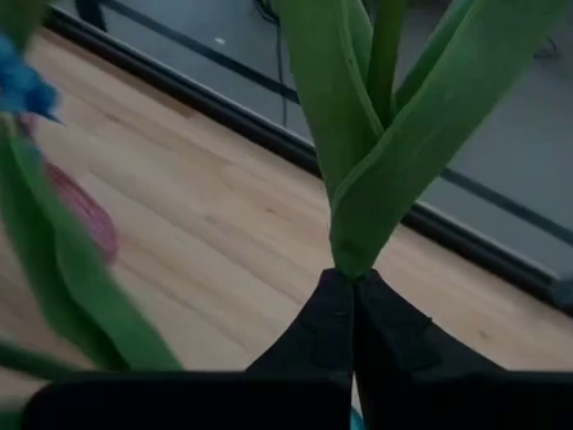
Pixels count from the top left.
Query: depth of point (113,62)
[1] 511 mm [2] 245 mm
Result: 1
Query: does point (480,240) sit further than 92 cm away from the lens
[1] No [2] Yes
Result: 1
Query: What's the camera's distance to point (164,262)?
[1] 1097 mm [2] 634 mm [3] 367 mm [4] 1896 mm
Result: 3
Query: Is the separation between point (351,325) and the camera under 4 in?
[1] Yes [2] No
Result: 1
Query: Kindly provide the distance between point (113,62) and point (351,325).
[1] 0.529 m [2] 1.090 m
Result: 1
